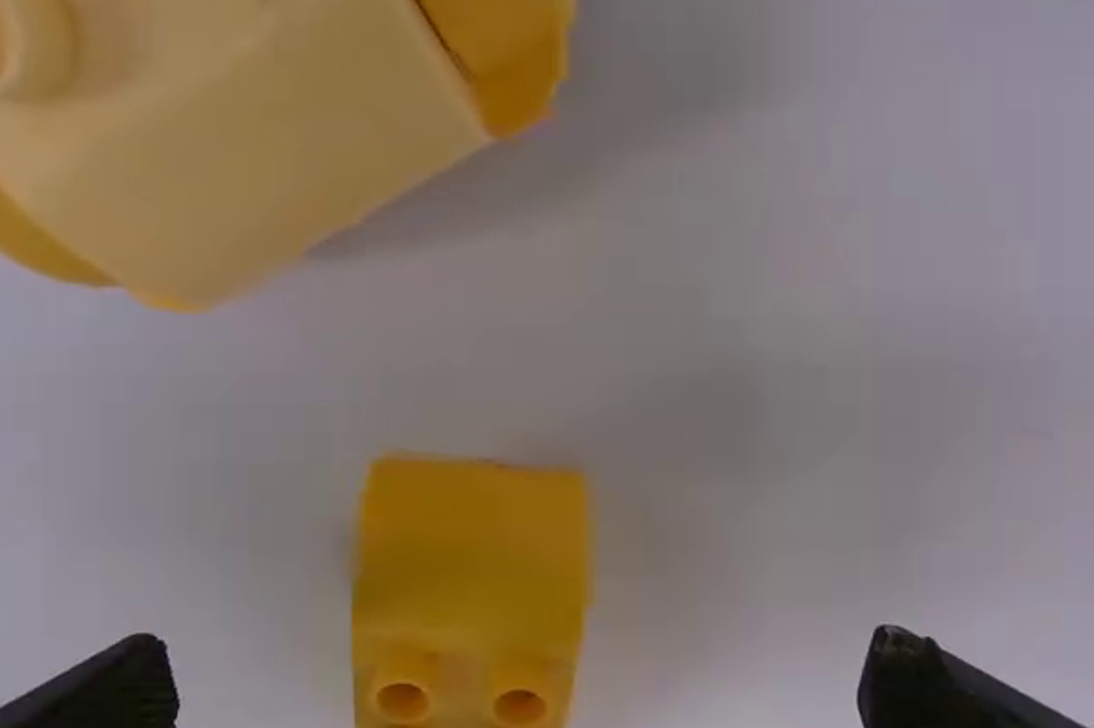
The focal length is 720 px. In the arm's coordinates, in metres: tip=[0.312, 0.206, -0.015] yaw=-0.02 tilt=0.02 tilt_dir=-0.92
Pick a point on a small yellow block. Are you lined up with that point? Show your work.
Small yellow block: at (469, 604)
Where the gripper would land: (515, 673)
Error right in the picture ~ -0.005 m
Error up in the picture ~ 0.012 m
Picture right, in the arm's axes = (cos(yaw), sin(yaw)) = (cos(-0.02), sin(-0.02)) = (1.000, -0.020)
Picture up, in the arm's axes = (-sin(yaw), cos(yaw)) = (0.020, 1.000)
Move = error right * picture right + error up * picture up = -0.005 * (1.000, -0.020) + 0.012 * (0.020, 1.000) = (-0.005, 0.012) m
Target = tip + move = (0.312, 0.206) + (-0.005, 0.012) = (0.307, 0.218) m
Distance to move = sqrt((-0.005)**2 + 0.012**2) = 0.013 m
Lined up (within 0.02 m)? 0.013 < 0.02, so yes
